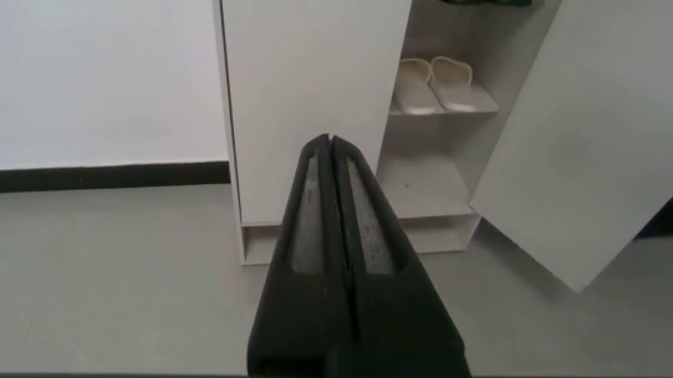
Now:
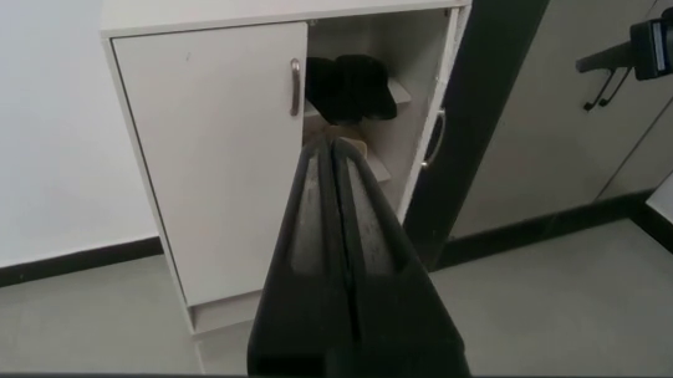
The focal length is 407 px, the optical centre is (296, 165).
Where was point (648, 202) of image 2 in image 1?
out of view
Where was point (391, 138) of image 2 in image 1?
[509, 57]
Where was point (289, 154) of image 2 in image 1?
[394, 25]
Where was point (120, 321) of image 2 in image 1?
[170, 241]
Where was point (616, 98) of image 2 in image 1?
out of view
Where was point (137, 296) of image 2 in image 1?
[191, 220]
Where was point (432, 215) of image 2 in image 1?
hidden
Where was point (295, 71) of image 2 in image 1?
out of view
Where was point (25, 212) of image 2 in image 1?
[93, 106]
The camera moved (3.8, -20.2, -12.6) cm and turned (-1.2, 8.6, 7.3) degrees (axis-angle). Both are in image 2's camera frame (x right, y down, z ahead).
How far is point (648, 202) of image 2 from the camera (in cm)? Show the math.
Same point in image 1: out of view, so can't triangulate
Depth by eye ~ 145.9 cm
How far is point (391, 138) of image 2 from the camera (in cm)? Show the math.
Same point in image 1: (509, 57)
Lens distortion: small
Without the rotation = (509, 57) rotated by (1.2, -8.6, -7.3) degrees = (423, 34)
Shift in y = 34 - 138 = -104 px
Pixels from centre = 34 - 165 = -131 px
Depth = (focal length * move down - pixels from centre * move ahead) / shift = (407 * (-20.2) - (-131) * (-12.6)) / (-104) = (-8221.4 - 1650.6) / (-104) = -9872 / (-104) = 94.9 cm
